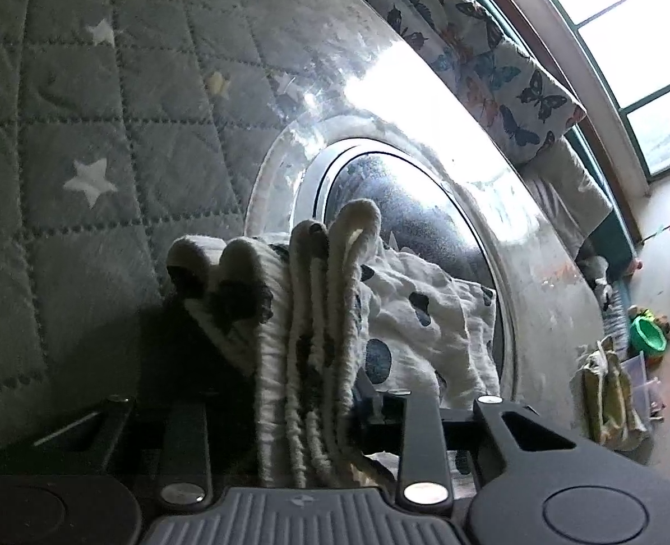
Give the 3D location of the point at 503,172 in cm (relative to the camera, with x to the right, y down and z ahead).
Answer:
(24.7, -14.3, 56.1)

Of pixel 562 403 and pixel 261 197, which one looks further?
pixel 562 403

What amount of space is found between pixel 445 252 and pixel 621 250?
2607 millimetres

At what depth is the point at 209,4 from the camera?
0.240 metres

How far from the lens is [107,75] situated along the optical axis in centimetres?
16.8

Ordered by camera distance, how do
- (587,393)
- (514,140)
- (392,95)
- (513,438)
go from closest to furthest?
(513,438), (392,95), (587,393), (514,140)

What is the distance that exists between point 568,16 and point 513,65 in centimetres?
111.6

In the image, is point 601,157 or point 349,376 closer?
point 349,376

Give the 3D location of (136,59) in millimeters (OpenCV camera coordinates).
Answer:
(-104, -114, 183)

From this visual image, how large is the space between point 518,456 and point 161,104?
0.208m

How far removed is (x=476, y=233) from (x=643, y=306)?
2656mm

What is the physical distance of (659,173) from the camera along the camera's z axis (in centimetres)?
255.8

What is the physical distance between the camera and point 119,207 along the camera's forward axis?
0.508 feet

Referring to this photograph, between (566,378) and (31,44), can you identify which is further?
(566,378)

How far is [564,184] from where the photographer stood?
1887 mm

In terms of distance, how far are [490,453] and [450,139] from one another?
430 millimetres

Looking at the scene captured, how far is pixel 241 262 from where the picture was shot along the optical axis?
0.120m

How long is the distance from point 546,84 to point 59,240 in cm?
200.4

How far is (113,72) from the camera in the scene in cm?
17.0

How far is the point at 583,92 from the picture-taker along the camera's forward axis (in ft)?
7.329

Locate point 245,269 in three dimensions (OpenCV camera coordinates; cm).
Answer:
(-2.6, -0.1, 12.1)

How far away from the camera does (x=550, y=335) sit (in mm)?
485

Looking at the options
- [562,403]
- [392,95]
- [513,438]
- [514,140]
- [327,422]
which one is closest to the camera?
[513,438]
